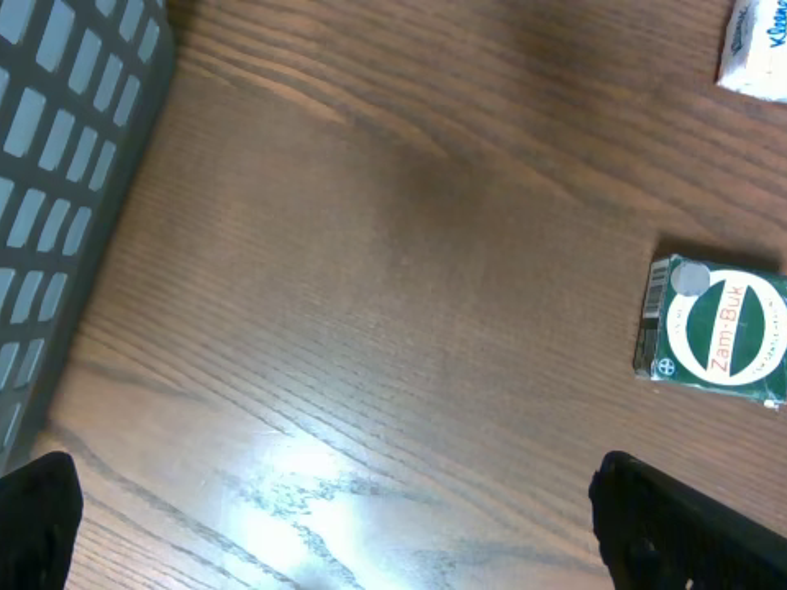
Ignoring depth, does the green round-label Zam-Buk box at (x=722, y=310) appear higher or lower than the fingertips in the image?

Higher

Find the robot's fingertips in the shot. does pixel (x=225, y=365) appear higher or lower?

Higher

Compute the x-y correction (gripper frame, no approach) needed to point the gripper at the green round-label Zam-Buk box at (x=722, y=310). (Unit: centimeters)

Right: 19.2 cm / down: 4.7 cm

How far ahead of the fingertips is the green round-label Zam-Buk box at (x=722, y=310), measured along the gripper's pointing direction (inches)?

6.2 in

